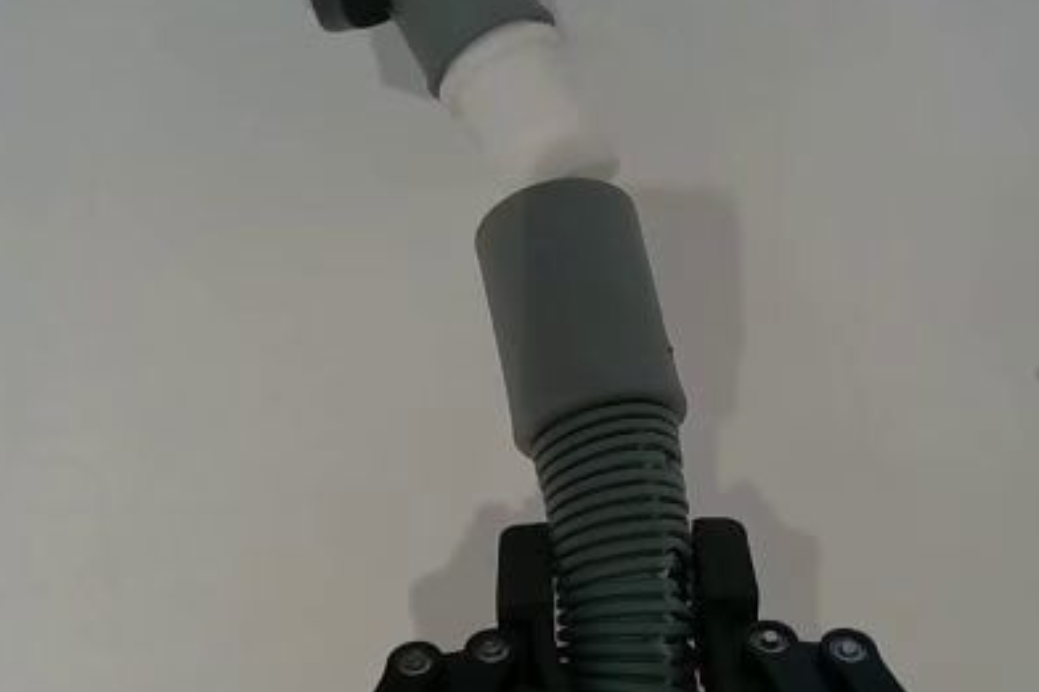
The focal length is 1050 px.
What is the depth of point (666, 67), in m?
0.285
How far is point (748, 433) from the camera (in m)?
0.265
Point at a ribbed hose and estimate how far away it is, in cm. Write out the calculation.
Position in the image: (610, 462)
Endpoints: (557, 594), (684, 584)
Size in the image = √((684 − 557)² + (594 − 584)²) = 127 px
True size ≈ 2.0 cm
Depth = focal length × true size ÷ size in the image = 1050 × 2.0 ÷ 127 = 16.5 cm
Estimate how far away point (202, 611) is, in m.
0.233
